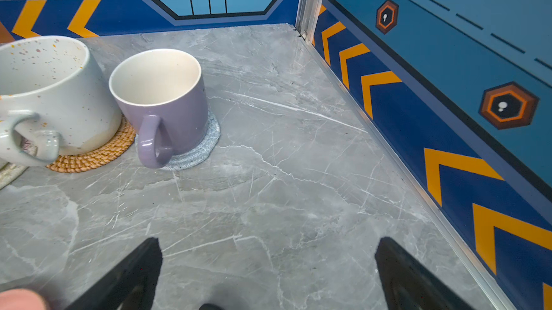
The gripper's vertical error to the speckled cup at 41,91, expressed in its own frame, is 3 cm up.
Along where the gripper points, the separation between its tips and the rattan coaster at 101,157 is 15 cm.
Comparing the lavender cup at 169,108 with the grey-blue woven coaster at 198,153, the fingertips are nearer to the lavender cup.
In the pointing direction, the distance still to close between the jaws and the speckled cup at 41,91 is 11 cm.
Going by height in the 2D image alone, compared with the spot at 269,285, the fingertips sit higher.
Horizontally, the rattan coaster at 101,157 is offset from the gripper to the left.
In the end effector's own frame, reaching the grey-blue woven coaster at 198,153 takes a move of 9 cm left, 6 cm down and 16 cm forward.
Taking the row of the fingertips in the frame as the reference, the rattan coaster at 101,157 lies above it.
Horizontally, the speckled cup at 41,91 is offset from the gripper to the left.
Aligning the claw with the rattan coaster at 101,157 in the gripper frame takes 20 cm left and 5 cm down.
